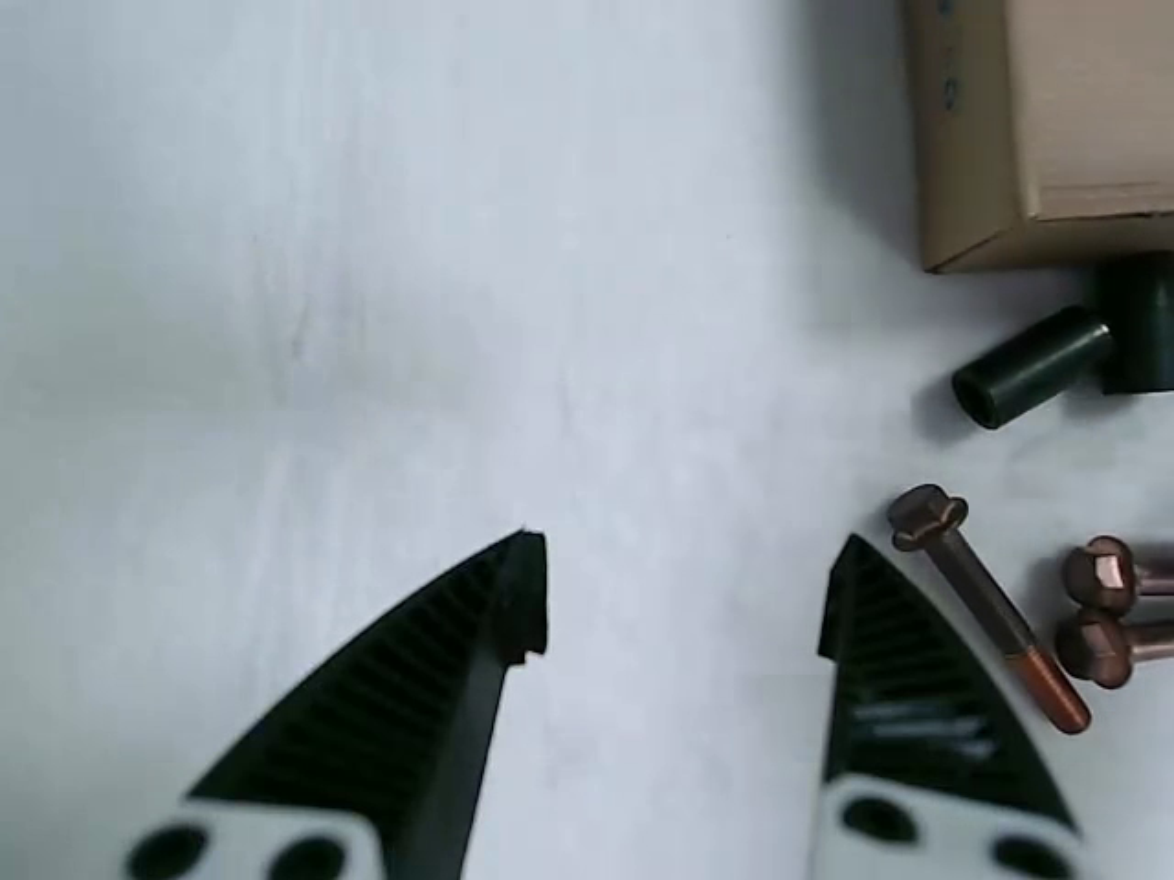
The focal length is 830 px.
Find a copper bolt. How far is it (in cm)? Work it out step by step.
Location: (1107, 578)
Edge pixels: (1103, 609), (1132, 550)
Apparent size = √((1132 - 1103)² + (609 - 550)²) = 66 px
Physical size ≈ 1.7 cm
Depth = focal length · physical size / apparent size = 830 · 1.7 / 66 = 21.4 cm
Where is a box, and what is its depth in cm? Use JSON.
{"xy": [1041, 96], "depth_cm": 17.0}
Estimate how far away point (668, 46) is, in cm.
21.7
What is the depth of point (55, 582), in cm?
22.1
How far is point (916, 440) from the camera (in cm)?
22.0
